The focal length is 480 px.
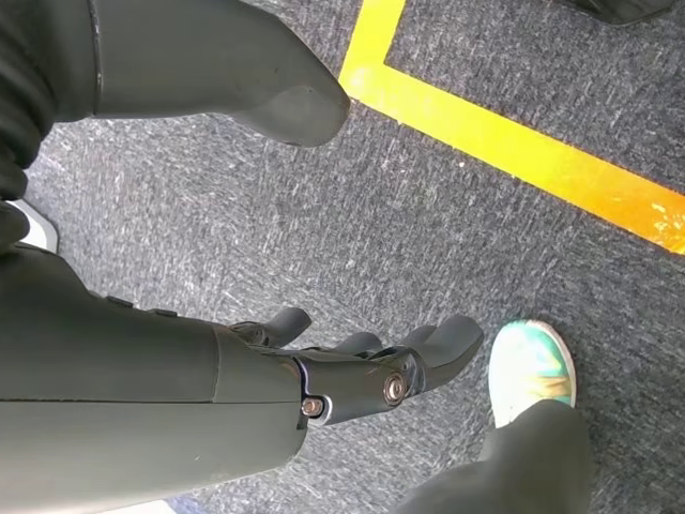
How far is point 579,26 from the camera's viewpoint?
463mm

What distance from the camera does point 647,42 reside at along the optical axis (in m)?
0.438

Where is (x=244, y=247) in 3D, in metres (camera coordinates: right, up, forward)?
(-0.142, 0.013, 0.702)

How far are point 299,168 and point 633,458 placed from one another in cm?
52.1

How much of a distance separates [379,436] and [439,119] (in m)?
0.427

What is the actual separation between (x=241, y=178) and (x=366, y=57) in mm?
242

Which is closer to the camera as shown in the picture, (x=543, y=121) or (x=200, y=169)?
(x=543, y=121)

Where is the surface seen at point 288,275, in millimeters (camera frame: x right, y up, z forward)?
(-75, -26, 676)

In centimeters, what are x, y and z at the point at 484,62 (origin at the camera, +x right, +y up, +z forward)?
(15.4, 21.1, 51.4)

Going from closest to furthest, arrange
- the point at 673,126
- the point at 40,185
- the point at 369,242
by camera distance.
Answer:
the point at 673,126, the point at 369,242, the point at 40,185

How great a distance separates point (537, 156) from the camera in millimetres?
504

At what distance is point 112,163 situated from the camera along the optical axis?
0.803 m

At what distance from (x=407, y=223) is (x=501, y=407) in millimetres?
241

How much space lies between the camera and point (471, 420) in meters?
0.600

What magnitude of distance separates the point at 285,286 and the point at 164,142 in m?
0.297

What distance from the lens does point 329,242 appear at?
640 millimetres

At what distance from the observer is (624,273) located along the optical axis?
1.583 feet

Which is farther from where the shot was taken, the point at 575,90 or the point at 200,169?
the point at 200,169

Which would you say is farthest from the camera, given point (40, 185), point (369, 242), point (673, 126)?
point (40, 185)

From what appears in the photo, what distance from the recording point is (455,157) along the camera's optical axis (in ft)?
1.792

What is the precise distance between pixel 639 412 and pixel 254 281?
0.507m

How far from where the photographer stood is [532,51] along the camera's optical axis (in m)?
0.489
